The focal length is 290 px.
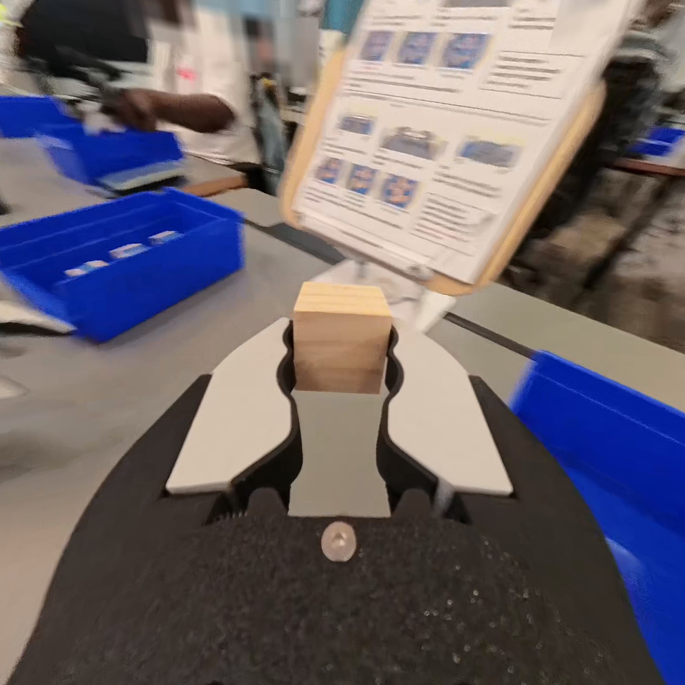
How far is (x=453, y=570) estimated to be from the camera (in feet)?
0.151

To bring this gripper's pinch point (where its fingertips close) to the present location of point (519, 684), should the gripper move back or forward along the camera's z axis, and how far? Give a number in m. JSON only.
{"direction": "back", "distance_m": 0.107}

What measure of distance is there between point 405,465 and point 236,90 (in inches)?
57.53

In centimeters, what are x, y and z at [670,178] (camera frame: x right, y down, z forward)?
(135.4, -67.6, 118.8)

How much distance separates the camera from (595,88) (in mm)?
255

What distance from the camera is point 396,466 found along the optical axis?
7.1cm

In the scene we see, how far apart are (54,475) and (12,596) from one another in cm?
9.2

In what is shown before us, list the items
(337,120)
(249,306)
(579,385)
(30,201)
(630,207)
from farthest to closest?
(630,207)
(30,201)
(249,306)
(337,120)
(579,385)

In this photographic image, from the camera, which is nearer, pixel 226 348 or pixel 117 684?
pixel 117 684

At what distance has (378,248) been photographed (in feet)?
1.187

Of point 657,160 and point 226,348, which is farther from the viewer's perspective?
point 657,160

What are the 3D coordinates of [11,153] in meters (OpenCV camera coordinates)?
(-1.088, -0.621, 0.946)

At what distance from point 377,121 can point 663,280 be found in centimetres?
280.8

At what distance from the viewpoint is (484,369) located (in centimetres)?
40.5

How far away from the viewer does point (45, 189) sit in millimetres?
731

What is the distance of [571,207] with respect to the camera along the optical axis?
135.3cm

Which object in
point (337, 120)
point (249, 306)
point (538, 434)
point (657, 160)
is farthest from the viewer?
point (657, 160)

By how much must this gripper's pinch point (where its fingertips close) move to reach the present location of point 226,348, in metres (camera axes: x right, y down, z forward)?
(-0.163, 0.017, 0.263)

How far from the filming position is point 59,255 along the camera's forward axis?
1.523 ft

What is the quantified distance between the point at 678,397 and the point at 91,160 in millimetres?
1252

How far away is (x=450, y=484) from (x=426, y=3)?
1.626 feet

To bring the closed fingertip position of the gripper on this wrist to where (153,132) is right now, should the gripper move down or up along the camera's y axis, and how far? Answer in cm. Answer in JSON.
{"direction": "up", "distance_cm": 57.6}

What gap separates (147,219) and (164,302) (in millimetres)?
223

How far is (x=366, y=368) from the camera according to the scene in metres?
0.123

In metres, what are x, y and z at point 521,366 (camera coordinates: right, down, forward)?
(0.257, 0.035, 0.413)

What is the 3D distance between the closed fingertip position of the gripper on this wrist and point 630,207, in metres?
4.452
